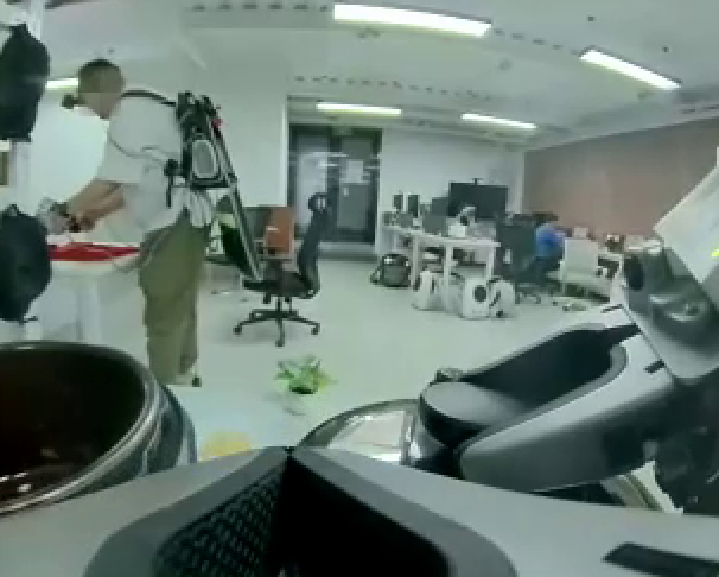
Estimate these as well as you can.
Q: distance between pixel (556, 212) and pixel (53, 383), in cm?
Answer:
587.9 cm
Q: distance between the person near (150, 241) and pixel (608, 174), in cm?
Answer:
553.1 cm
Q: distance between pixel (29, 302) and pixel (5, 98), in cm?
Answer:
45.5 cm
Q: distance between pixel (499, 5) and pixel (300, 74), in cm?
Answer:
249.0 cm
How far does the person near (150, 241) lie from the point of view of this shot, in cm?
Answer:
122.4 cm
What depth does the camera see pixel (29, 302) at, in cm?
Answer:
59.5 cm
